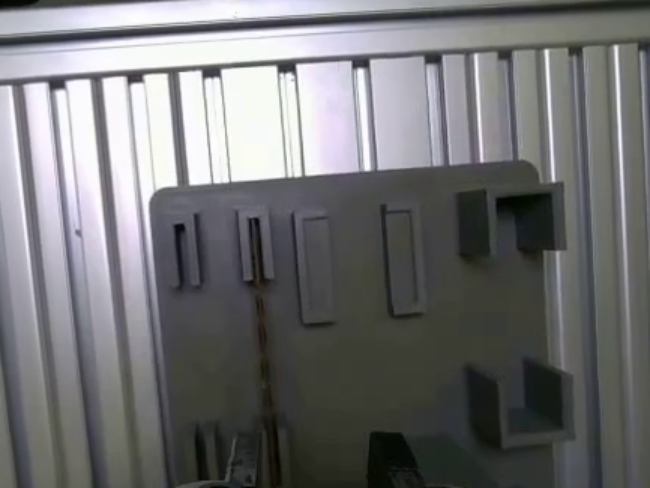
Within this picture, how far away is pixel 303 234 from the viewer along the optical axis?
11.87 inches

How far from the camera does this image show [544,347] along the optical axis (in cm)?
33.2

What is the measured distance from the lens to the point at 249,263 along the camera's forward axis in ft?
0.958

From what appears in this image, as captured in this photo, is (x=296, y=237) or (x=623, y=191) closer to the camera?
(x=296, y=237)

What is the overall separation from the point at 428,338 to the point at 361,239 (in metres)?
0.064

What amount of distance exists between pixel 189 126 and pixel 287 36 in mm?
69

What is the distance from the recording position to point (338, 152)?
0.317m

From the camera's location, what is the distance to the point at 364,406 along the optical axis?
1.034 ft

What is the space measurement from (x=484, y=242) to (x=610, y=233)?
0.316 ft

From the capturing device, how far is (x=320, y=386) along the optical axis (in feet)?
1.020

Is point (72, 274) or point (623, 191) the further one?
point (623, 191)

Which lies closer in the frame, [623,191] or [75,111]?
[75,111]

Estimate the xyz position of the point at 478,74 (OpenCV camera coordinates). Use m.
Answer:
(0.081, -0.090, 0.330)

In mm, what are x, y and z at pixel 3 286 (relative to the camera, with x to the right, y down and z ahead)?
(-167, 22, 293)

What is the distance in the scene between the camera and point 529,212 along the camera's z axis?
1.024 ft

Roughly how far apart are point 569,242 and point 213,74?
21.3 cm

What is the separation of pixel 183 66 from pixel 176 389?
16.7 centimetres

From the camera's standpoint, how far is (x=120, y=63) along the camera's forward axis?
0.298 meters

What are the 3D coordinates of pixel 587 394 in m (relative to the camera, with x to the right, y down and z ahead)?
(0.147, 0.085, 0.343)

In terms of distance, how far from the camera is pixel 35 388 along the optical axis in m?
0.293

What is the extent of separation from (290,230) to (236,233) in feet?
0.091
